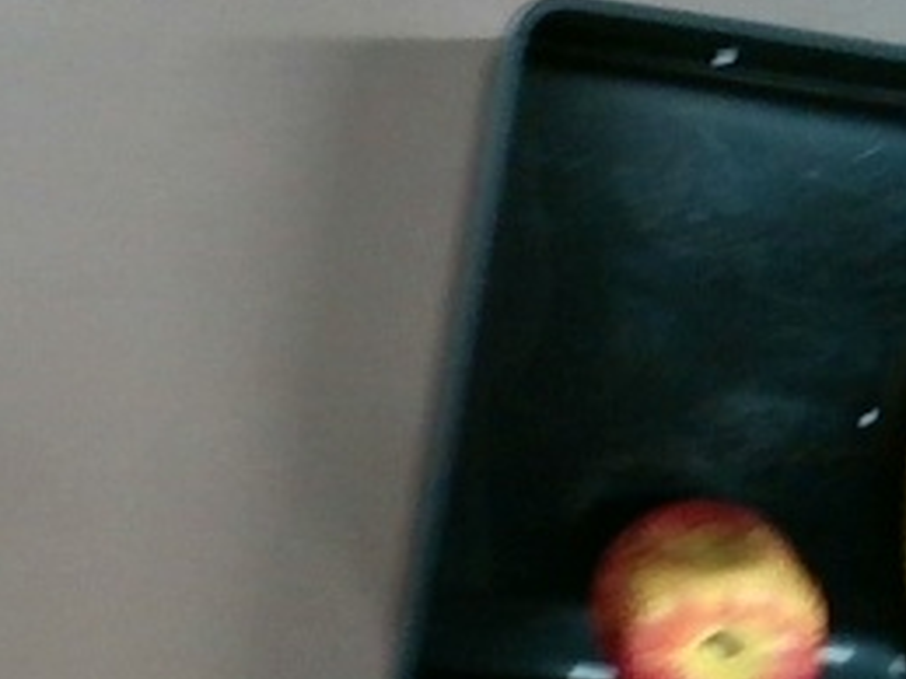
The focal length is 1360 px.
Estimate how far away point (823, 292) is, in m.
0.459
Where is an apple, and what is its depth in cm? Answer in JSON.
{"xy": [708, 614], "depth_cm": 41.8}
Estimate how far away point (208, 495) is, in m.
0.485
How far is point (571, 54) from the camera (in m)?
0.442
